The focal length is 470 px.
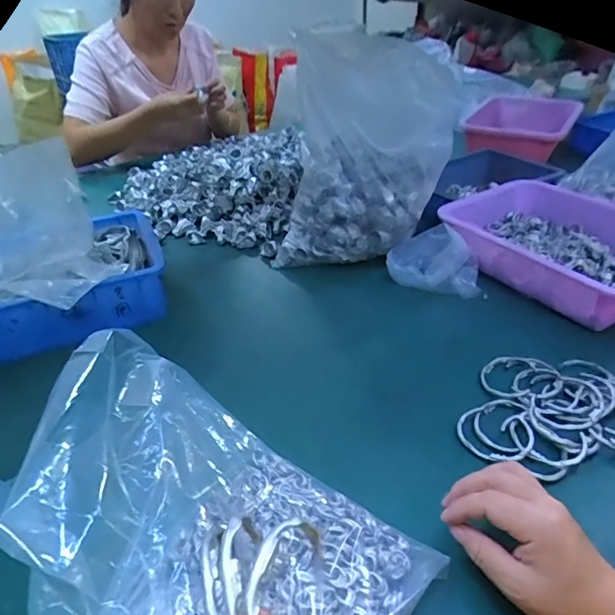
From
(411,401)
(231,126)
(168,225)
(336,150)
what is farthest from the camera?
(231,126)

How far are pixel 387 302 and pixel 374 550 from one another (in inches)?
13.72

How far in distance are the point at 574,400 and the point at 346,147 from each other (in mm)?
418

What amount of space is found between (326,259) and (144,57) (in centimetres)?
87.2

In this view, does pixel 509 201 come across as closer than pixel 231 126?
Yes

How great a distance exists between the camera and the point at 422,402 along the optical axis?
52.8 cm

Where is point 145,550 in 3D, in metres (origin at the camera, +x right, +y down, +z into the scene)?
(-0.110, 0.165, 0.319)

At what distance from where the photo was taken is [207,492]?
1.253 feet

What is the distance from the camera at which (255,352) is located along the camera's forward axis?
616 millimetres

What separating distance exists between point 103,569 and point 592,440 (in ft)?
1.37

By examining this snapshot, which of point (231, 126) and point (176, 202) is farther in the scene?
point (231, 126)

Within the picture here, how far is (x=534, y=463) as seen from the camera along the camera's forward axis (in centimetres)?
42.5

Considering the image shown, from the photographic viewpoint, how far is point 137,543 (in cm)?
31.9

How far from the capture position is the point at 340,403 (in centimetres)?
50.0

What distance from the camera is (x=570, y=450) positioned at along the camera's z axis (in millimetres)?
428

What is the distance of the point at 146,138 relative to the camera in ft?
4.26

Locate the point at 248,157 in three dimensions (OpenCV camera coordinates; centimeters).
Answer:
(-11.1, -28.3, 88.8)

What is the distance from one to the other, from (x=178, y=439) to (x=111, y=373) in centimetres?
7.9

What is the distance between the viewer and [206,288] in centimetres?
70.2

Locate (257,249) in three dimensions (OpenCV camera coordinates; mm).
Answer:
(-86, -98, 798)

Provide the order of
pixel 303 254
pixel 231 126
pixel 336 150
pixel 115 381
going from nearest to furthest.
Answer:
pixel 115 381
pixel 336 150
pixel 303 254
pixel 231 126

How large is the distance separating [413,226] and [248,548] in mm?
472

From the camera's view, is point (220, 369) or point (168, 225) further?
point (168, 225)
